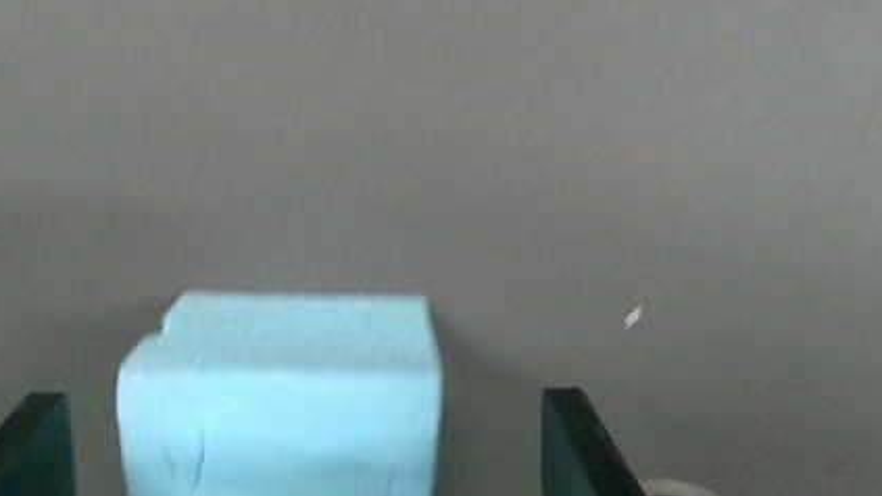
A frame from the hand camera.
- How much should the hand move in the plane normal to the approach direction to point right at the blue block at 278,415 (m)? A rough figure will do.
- Left by 0.01 m; up by 0.01 m
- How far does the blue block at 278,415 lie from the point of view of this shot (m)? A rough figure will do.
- 0.16 m
